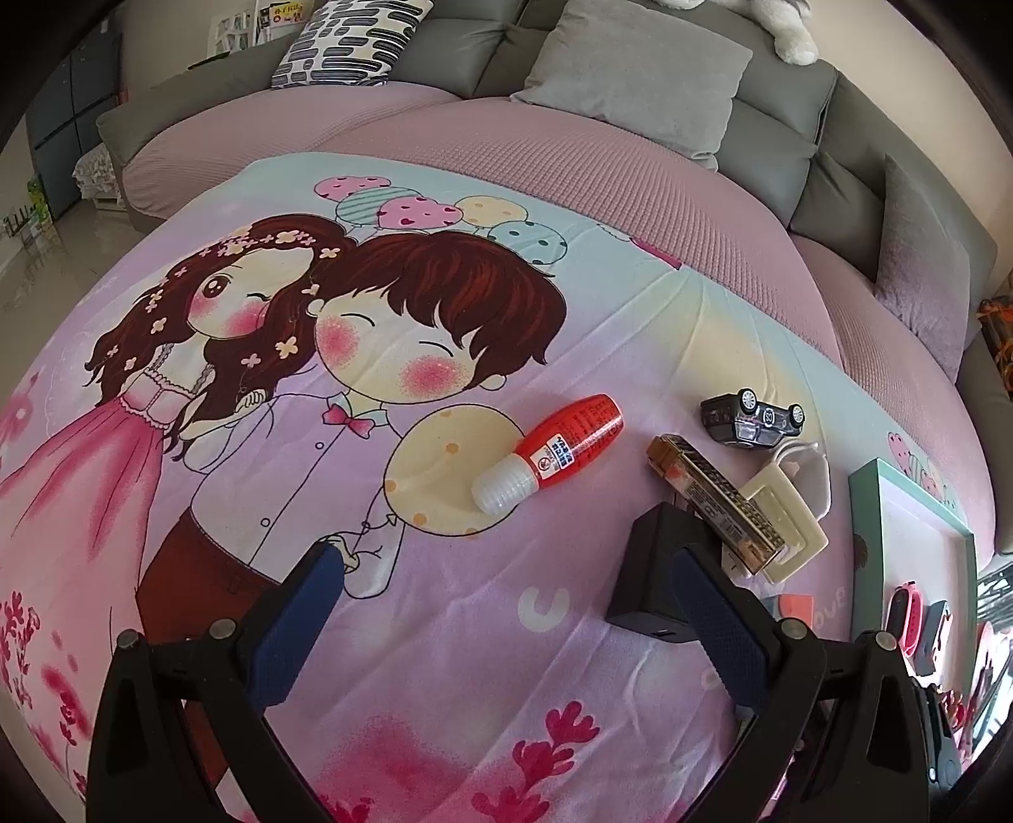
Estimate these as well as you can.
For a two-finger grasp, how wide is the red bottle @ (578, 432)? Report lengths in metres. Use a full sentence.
The real-world width of the red bottle @ (578, 432) is close to 0.025 meters.
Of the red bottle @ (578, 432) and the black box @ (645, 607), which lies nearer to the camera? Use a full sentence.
Between the red bottle @ (578, 432) and the black box @ (645, 607), the lens is nearest to the black box.
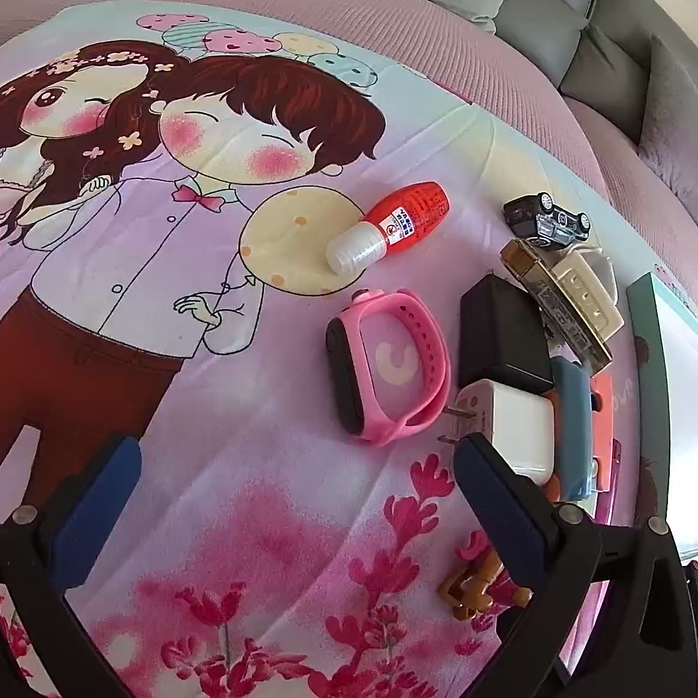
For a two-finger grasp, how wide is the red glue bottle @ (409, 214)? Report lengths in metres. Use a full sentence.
The real-world width of the red glue bottle @ (409, 214) is close to 0.024 meters.
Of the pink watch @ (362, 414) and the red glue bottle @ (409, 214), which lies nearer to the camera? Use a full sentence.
Between the pink watch @ (362, 414) and the red glue bottle @ (409, 214), the lens is nearest to the pink watch.
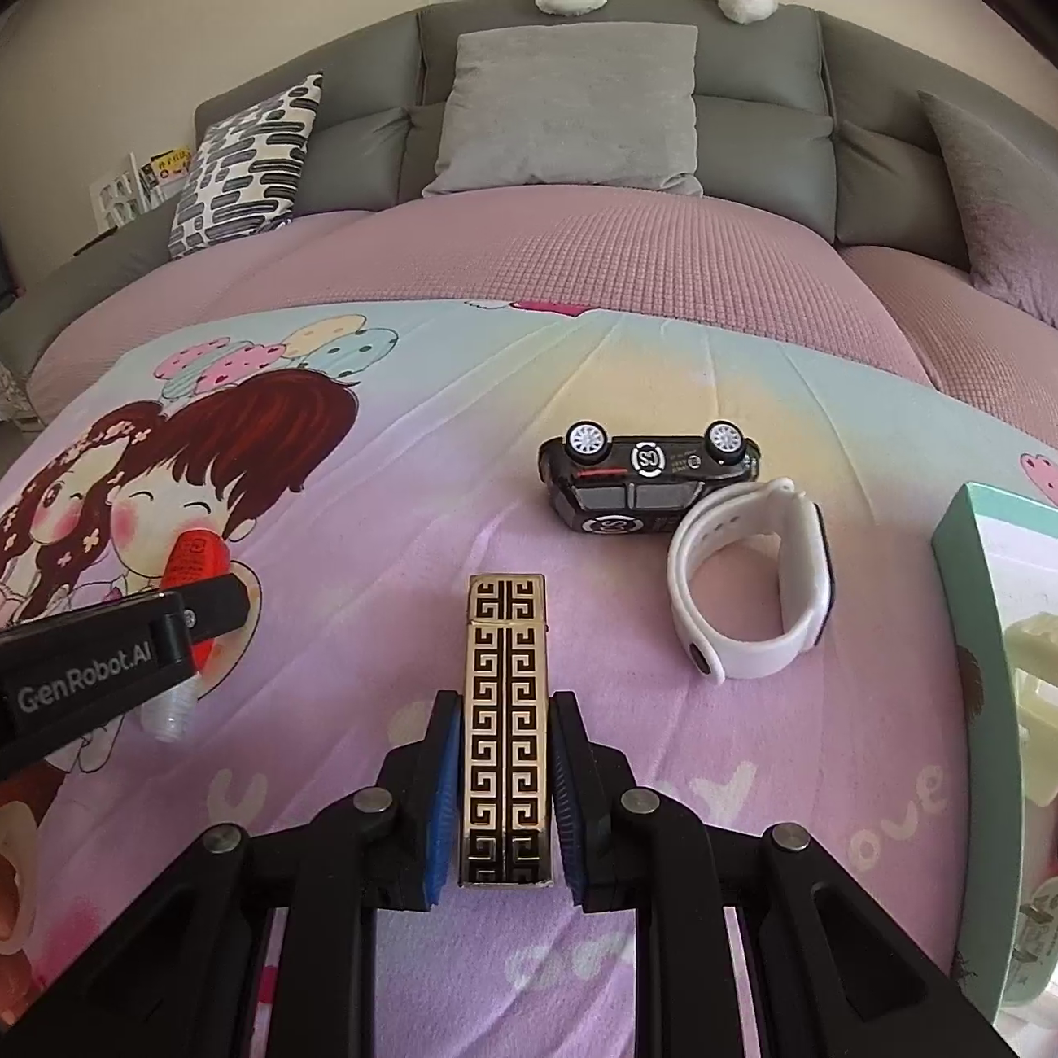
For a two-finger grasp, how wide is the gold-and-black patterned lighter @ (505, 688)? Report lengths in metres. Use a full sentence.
The real-world width of the gold-and-black patterned lighter @ (505, 688) is close to 0.018 meters.
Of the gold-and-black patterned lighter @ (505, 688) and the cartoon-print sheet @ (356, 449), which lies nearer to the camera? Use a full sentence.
Between the gold-and-black patterned lighter @ (505, 688) and the cartoon-print sheet @ (356, 449), the lens is nearest to the gold-and-black patterned lighter.
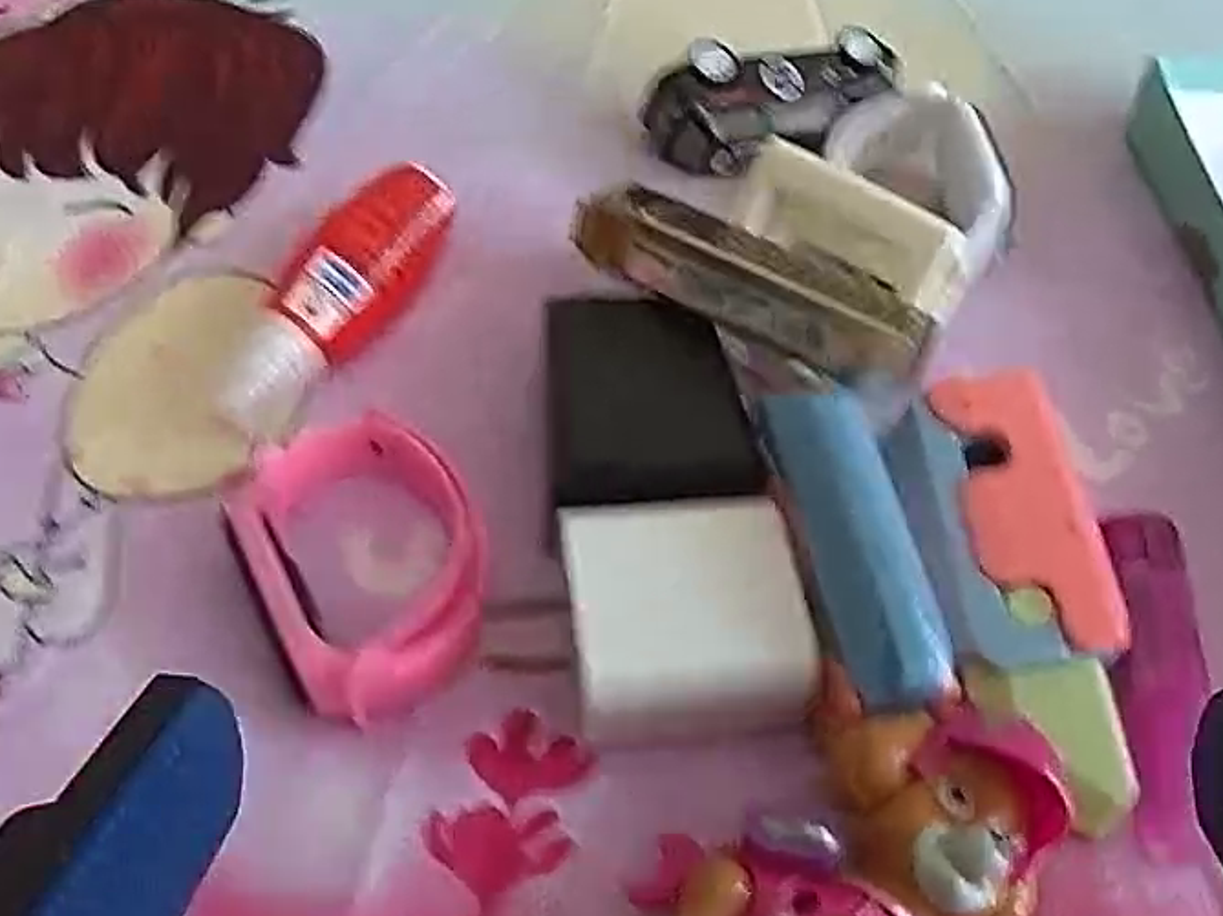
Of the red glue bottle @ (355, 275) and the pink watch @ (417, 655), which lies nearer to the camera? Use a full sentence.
Between the red glue bottle @ (355, 275) and the pink watch @ (417, 655), the lens is nearest to the pink watch.
